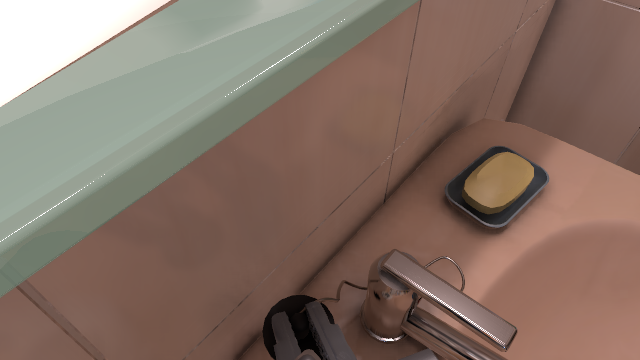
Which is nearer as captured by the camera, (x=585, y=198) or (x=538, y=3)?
(x=585, y=198)

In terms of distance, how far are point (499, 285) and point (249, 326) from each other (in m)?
0.260

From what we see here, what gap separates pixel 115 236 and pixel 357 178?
252mm

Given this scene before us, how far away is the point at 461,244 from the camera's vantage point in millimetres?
482

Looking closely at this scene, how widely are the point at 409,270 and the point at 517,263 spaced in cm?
19.1

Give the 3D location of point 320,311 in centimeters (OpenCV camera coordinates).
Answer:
(0.0, 8.7, 29.3)

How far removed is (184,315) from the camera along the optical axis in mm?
297

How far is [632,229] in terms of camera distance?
1.659ft

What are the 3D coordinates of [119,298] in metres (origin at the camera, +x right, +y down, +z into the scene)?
(-0.107, 0.063, 0.235)

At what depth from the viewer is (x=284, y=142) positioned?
11.33 inches

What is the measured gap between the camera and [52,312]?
0.670ft

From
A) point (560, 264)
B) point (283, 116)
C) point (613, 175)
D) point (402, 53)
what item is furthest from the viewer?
point (613, 175)

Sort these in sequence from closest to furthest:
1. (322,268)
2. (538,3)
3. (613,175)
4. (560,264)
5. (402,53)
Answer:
(402,53), (322,268), (560,264), (613,175), (538,3)

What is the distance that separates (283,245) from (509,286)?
266 mm

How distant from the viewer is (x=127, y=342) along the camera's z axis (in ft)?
0.855

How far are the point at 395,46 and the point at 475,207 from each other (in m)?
0.235

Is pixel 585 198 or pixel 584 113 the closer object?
pixel 585 198

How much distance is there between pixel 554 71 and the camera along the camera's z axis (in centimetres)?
80.6

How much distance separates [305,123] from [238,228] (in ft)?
0.274

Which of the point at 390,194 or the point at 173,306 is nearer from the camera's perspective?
the point at 173,306

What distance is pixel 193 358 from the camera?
33.9 cm

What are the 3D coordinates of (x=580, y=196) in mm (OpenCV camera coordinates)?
(311, 20, 528)

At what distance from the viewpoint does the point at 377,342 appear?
1.350ft
